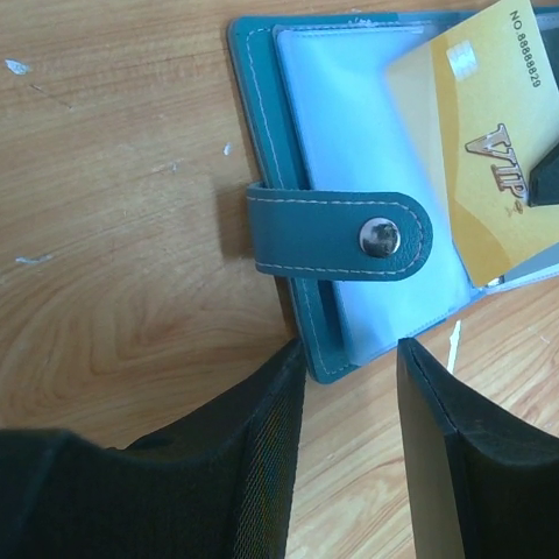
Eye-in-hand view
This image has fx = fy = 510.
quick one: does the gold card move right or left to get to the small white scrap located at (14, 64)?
Left
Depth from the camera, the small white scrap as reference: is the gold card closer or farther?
Farther
